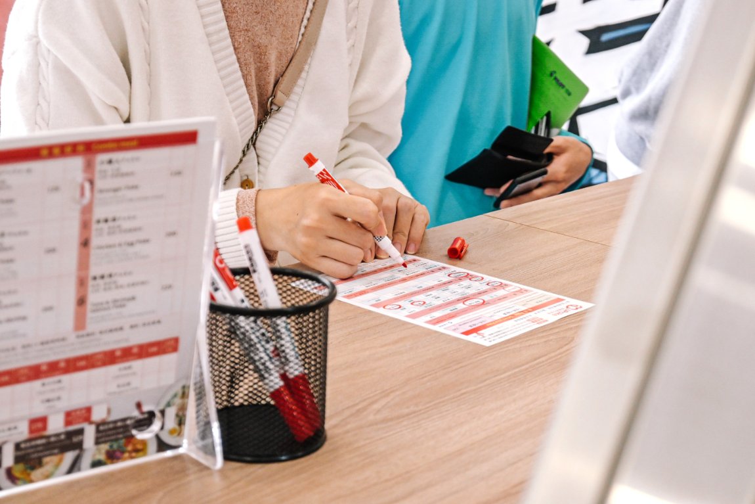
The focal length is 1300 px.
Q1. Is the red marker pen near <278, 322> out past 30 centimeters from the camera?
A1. yes

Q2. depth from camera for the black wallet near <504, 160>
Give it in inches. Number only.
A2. 47.9

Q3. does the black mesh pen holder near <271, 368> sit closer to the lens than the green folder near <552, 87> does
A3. yes

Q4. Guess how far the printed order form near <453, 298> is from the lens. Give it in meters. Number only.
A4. 0.871

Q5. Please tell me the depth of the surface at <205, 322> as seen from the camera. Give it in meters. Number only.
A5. 0.674

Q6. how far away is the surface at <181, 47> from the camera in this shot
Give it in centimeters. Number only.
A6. 95.8

